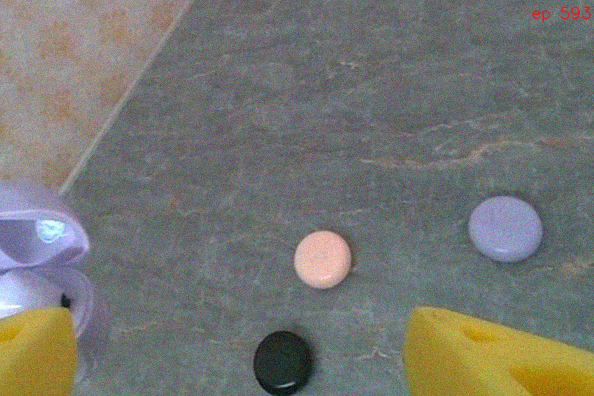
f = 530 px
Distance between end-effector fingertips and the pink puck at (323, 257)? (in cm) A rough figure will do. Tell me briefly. I'd put it at 36 cm.
